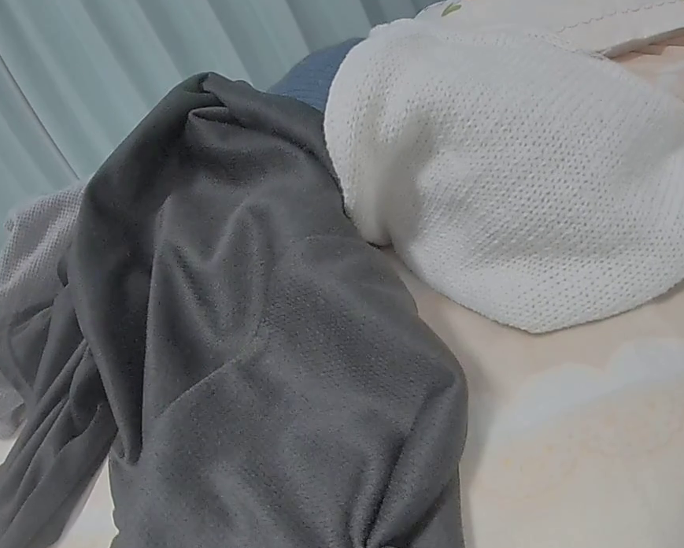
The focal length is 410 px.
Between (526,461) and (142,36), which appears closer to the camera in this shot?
(526,461)

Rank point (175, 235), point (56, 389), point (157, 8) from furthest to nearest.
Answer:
point (157, 8) > point (56, 389) > point (175, 235)

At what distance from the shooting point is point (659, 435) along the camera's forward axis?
0.07m

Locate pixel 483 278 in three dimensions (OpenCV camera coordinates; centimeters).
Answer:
(4.7, 0.1, 13.3)

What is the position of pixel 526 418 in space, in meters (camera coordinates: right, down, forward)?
(0.049, 0.037, 0.097)

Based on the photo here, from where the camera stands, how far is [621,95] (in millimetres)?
117

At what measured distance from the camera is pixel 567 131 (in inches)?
4.50

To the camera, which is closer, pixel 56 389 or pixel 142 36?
pixel 56 389

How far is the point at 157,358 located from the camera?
135 mm

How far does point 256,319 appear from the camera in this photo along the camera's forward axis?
131mm

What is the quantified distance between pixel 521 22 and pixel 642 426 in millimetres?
435

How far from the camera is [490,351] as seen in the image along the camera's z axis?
12.2 cm

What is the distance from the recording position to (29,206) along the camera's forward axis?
265 millimetres

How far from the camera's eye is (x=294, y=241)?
0.13m

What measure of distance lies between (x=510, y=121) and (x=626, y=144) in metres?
0.04

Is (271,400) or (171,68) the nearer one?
(271,400)

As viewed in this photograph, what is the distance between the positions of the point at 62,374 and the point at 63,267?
99 millimetres

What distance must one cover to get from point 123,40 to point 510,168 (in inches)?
60.84

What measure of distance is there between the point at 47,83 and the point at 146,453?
1.73m

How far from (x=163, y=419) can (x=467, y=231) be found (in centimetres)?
11.6

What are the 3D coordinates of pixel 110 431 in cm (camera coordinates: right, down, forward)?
(-11.3, 7.2, 17.1)

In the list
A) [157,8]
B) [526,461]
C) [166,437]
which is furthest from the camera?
[157,8]

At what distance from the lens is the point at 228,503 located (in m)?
0.10
